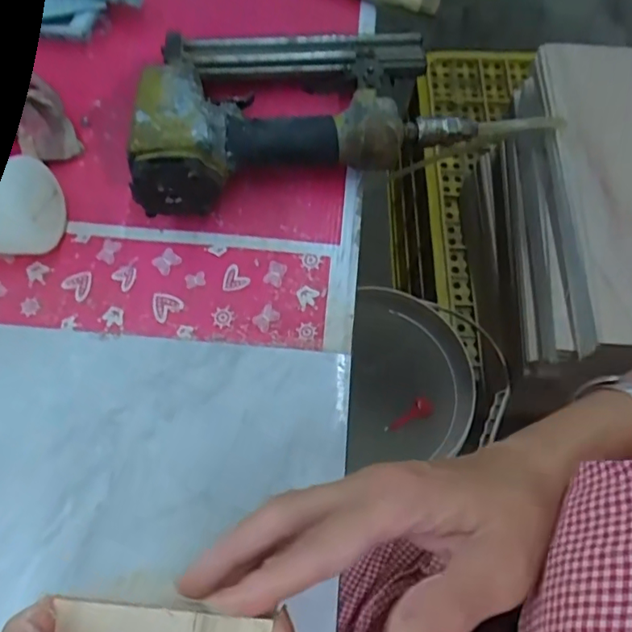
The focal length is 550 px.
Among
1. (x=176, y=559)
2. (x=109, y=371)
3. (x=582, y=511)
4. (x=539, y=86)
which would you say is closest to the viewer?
(x=582, y=511)

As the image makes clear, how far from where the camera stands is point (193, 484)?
34.4 centimetres

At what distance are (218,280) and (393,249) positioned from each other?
0.820m

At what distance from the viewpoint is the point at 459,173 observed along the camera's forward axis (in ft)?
2.981

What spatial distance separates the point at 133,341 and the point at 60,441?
0.077 meters

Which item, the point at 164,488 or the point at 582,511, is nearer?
the point at 582,511

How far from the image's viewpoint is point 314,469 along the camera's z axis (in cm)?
34.6

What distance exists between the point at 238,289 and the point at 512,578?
0.857 feet

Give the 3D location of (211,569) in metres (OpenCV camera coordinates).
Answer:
(-0.045, 0.108, 0.236)

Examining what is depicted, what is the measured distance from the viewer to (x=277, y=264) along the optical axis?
40.8 centimetres

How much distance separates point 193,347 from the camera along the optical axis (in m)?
0.374

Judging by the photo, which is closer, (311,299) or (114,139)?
(311,299)

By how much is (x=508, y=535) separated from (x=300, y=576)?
85 millimetres

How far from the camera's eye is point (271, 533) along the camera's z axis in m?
0.241

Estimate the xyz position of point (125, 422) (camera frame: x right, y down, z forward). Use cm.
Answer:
(-12.3, 6.8, 35.7)

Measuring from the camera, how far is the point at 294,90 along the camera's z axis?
1.455 ft

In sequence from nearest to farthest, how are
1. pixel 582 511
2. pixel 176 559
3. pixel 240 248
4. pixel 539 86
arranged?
pixel 582 511 → pixel 176 559 → pixel 240 248 → pixel 539 86

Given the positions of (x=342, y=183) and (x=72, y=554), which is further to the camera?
(x=342, y=183)

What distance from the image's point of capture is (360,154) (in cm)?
40.7

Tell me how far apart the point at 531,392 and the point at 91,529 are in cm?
58.0

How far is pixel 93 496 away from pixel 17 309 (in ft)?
0.490

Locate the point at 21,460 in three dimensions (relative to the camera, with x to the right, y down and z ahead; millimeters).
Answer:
(-186, 92, 350)

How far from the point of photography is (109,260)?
408mm
